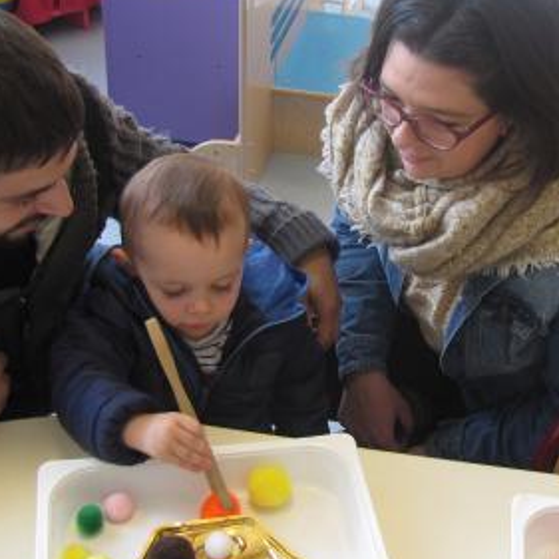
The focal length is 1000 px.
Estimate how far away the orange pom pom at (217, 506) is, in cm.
93.8
